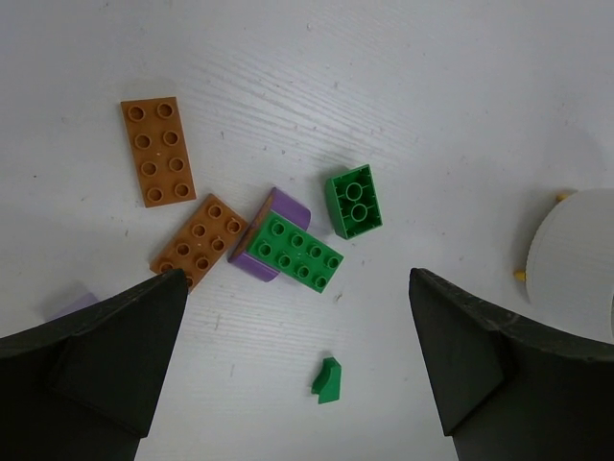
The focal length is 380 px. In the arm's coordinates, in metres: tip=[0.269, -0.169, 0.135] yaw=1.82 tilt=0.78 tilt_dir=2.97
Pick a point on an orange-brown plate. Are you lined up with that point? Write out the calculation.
Orange-brown plate: pixel (200, 243)
Going straight down, the gripper lands at: (237, 230)
Error right in the picture ≈ -0.025 m
Error up in the picture ≈ -0.008 m
Picture right, in the arm's axes = (cos(yaw), sin(yaw)) = (cos(1.82), sin(1.82)) = (-0.247, 0.969)
Picture up, in the arm's axes = (-sin(yaw), cos(yaw)) = (-0.969, -0.247)
Move = error right * picture right + error up * picture up = -0.025 * (-0.247, 0.969) + (-0.008) * (-0.969, -0.247) = (0.014, -0.022) m
Target = tip + move = (0.269, -0.169) + (0.014, -0.022) = (0.283, -0.191) m
Length of the move = sqrt(0.014^2 + (-0.022)^2) = 0.026 m
Lined up (within 0.02 m)? 0.026 >= 0.02, so no
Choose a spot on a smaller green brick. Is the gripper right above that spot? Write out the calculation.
Smaller green brick: pixel (354, 201)
Going straight down, the gripper lands at: (237, 230)
Error right in the picture ≈ 0.085 m
Error up in the picture ≈ 0.017 m
Picture right, in the arm's axes = (cos(yaw), sin(yaw)) = (cos(1.82), sin(1.82)) = (-0.247, 0.969)
Picture up, in the arm's axes = (-sin(yaw), cos(yaw)) = (-0.969, -0.247)
Move = error right * picture right + error up * picture up = 0.085 * (-0.247, 0.969) + 0.017 * (-0.969, -0.247) = (-0.037, 0.078) m
Target = tip + move = (0.269, -0.169) + (-0.037, 0.078) = (0.232, -0.091) m
Length of the move = sqrt((-0.037)^2 + 0.078^2) = 0.086 m
Lined up (within 0.02 m)? 0.086 >= 0.02, so no
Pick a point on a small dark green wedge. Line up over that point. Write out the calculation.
Small dark green wedge: pixel (326, 379)
Going straight down, the gripper lands at: (237, 230)
Error right in the picture ≈ 0.068 m
Error up in the picture ≈ -0.130 m
Picture right, in the arm's axes = (cos(yaw), sin(yaw)) = (cos(1.82), sin(1.82)) = (-0.247, 0.969)
Picture up, in the arm's axes = (-sin(yaw), cos(yaw)) = (-0.969, -0.247)
Move = error right * picture right + error up * picture up = 0.068 * (-0.247, 0.969) + (-0.130) * (-0.969, -0.247) = (0.109, 0.098) m
Target = tip + move = (0.269, -0.169) + (0.109, 0.098) = (0.378, -0.071) m
Length of the move = sqrt(0.109^2 + 0.098^2) = 0.147 m
Lined up before moving (within 0.02 m)? 0.147 >= 0.02, so no
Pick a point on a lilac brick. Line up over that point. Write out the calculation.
Lilac brick: pixel (289, 206)
Going straight down, the gripper lands at: (237, 230)
Error right in the picture ≈ 0.036 m
Error up in the picture ≈ 0.015 m
Picture right, in the arm's axes = (cos(yaw), sin(yaw)) = (cos(1.82), sin(1.82)) = (-0.247, 0.969)
Picture up, in the arm's axes = (-sin(yaw), cos(yaw)) = (-0.969, -0.247)
Move = error right * picture right + error up * picture up = 0.036 * (-0.247, 0.969) + 0.015 * (-0.969, -0.247) = (-0.023, 0.031) m
Target = tip + move = (0.269, -0.169) + (-0.023, 0.031) = (0.246, -0.138) m
Length of the move = sqrt((-0.023)^2 + 0.031^2) = 0.039 m
Lined up before moving (within 0.02 m)? 0.039 >= 0.02, so no
